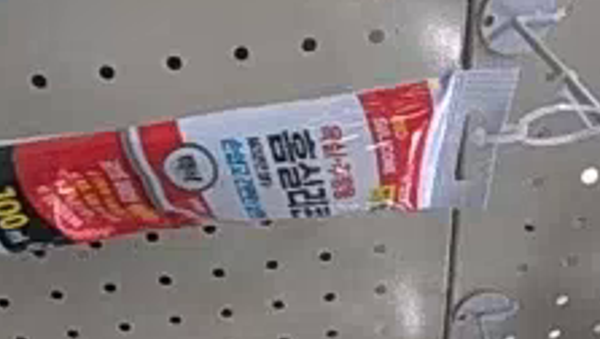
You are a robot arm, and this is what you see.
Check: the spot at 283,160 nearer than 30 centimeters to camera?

Yes

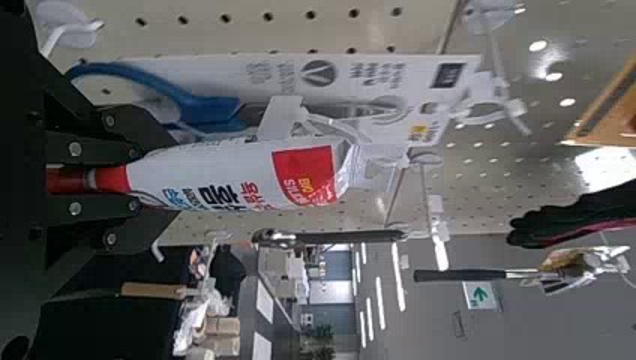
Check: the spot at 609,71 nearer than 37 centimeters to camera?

Yes

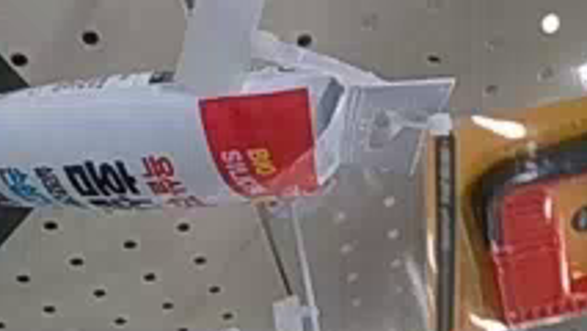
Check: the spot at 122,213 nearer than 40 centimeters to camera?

Yes

